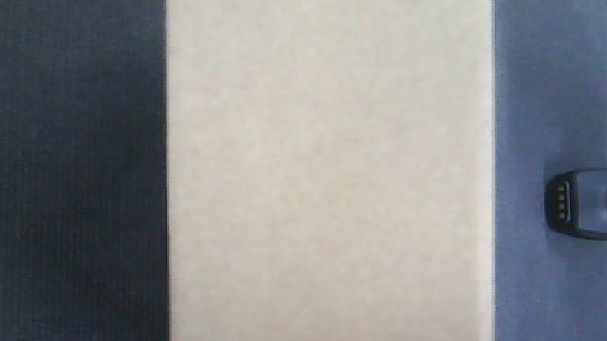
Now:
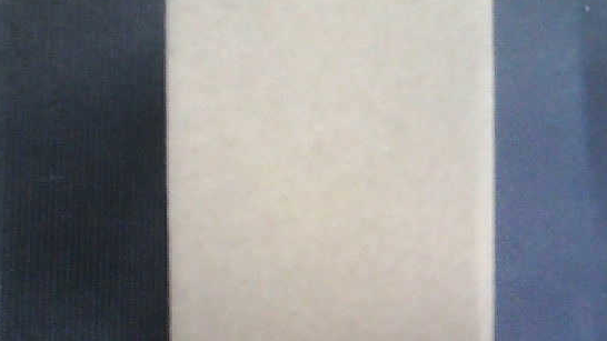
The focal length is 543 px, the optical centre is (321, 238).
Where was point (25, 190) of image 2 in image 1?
out of view
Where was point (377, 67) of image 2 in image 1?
moved
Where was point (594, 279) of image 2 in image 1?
[515, 261]
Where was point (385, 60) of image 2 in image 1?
moved
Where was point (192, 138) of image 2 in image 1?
moved
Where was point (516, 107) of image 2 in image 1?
hidden
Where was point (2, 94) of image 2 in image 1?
out of view
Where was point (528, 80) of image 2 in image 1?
hidden
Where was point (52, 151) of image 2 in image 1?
out of view
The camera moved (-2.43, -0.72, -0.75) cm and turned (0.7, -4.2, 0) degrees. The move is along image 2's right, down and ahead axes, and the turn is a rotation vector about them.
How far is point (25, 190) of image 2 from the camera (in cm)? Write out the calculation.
In image 1: out of view, so can't triangulate
Estimated depth ≈ 23.2 cm
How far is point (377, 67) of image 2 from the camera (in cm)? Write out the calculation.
In image 1: it moved, so can't triangulate
Estimated depth ≈ 8.0 cm
